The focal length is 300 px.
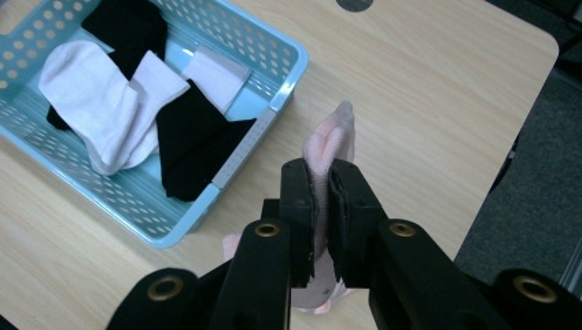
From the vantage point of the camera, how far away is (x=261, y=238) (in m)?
0.068

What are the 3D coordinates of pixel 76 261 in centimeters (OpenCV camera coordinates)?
(-22.1, 10.0, 30.5)

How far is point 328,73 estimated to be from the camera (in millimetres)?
352

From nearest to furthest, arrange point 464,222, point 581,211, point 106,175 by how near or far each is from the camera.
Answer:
point 106,175
point 464,222
point 581,211

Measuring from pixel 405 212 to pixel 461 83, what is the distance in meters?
0.170

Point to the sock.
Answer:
[331, 140]

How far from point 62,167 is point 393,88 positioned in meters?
0.339

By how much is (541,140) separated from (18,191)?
1340 mm

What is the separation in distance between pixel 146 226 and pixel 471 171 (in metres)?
0.331

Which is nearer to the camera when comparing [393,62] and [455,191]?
[455,191]

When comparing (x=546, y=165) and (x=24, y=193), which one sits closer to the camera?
(x=24, y=193)

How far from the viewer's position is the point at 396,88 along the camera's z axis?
347mm

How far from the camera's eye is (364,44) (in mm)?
360

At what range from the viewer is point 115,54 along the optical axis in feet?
1.134

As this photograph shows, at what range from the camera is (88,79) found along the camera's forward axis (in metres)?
0.339

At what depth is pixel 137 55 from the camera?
33.7 cm

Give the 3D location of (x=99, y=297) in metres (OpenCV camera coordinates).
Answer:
(-0.192, 0.133, 0.297)

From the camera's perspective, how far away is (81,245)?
30.8cm
